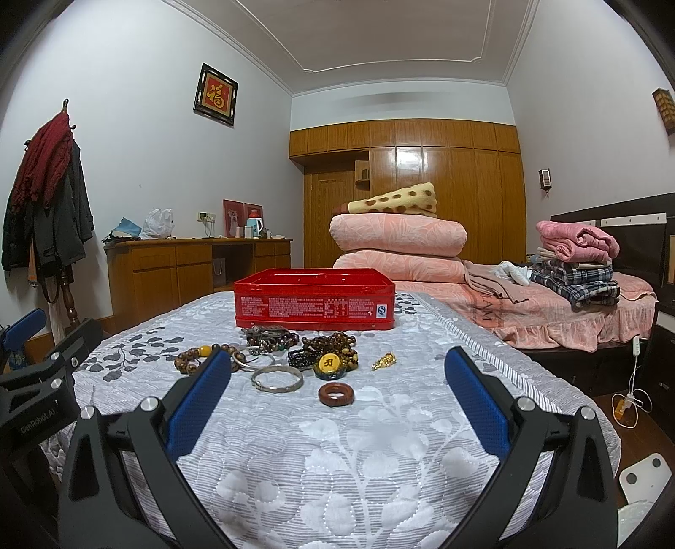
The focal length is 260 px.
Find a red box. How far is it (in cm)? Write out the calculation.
Position in the image: (341, 300)
Endpoints: (235, 299), (394, 299)
Size in the image = 394 - 235 = 159 px
Real size ≈ 23.5 cm
Depth = focal length · real size / size in the image = 260 · 23.5 / 159 = 38.4 cm
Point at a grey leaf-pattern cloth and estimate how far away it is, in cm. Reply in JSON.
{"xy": [390, 469], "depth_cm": 11.5}
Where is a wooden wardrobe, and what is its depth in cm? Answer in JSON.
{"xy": [472, 162], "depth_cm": 299.9}
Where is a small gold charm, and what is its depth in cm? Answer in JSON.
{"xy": [390, 359], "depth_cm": 26.5}
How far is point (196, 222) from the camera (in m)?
2.243
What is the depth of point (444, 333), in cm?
34.4
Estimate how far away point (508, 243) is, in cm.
298.2
